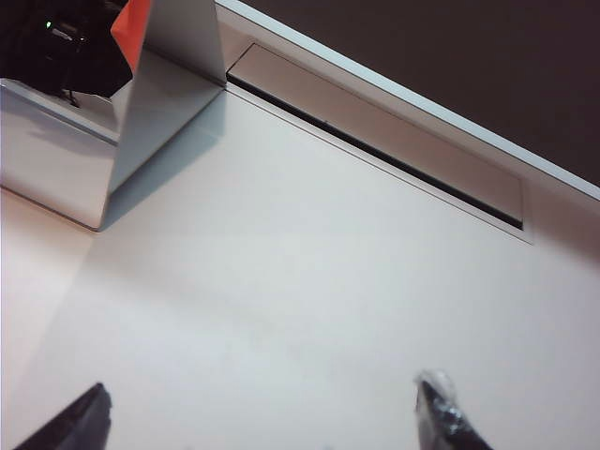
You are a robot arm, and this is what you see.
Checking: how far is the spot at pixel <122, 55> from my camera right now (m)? approximately 0.245 meters
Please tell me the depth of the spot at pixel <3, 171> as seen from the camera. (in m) approximately 0.294 meters
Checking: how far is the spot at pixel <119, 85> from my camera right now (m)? approximately 0.252 meters
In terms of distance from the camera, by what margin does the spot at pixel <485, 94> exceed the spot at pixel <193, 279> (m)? approximately 0.202 meters
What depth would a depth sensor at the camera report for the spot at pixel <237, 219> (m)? approximately 0.351 meters
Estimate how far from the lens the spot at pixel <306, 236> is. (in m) approximately 0.365 meters
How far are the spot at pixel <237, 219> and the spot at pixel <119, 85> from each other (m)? approximately 0.137 meters
